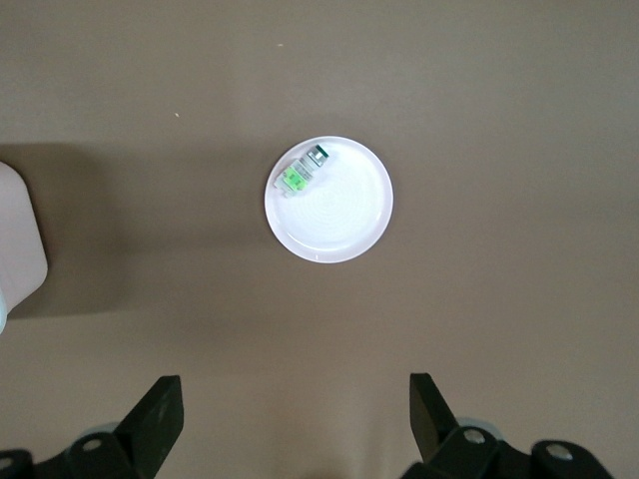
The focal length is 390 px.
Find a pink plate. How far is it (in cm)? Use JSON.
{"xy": [344, 215], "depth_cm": 57.7}
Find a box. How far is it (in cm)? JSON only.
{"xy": [18, 239], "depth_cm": 49.6}
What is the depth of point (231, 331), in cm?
62.0
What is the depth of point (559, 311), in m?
0.651
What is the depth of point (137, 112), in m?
0.520
